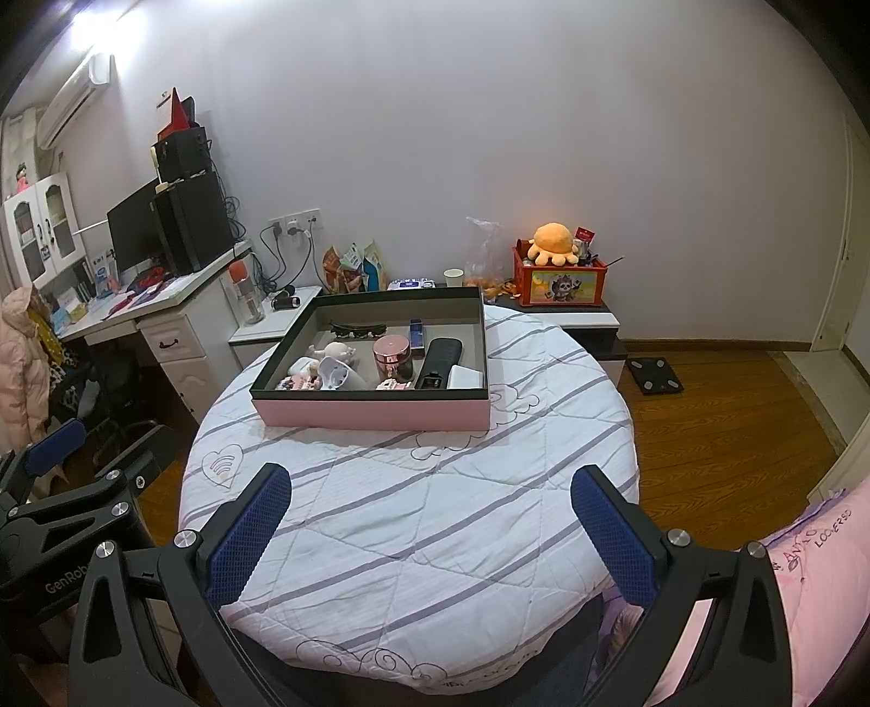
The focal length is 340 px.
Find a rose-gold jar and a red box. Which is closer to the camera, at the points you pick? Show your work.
Rose-gold jar: at (391, 349), depth ≈ 37.7 cm
Red box: at (548, 285), depth ≈ 105.7 cm
Depths: 37.7 < 105.7
Closer to the camera: rose-gold jar
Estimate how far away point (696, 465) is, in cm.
92.0
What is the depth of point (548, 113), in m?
0.853
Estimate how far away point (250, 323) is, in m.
1.161
